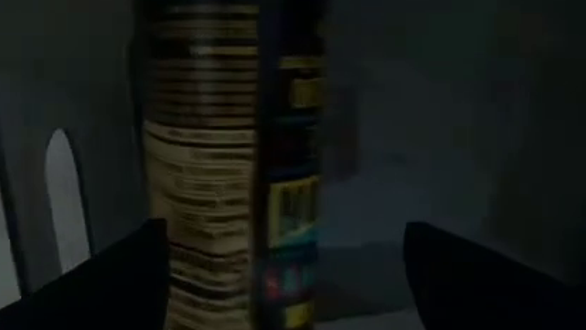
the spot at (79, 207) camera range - 15.1 centimetres
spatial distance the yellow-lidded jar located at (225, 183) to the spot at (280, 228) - 1.8 centimetres
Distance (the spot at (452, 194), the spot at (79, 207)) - 13.3 centimetres
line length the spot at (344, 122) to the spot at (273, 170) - 5.9 centimetres
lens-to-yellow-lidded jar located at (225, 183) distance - 10.5 centimetres
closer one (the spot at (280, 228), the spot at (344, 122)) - The spot at (280, 228)
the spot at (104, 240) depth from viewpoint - 15.5 centimetres
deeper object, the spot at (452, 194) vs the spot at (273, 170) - The spot at (452, 194)
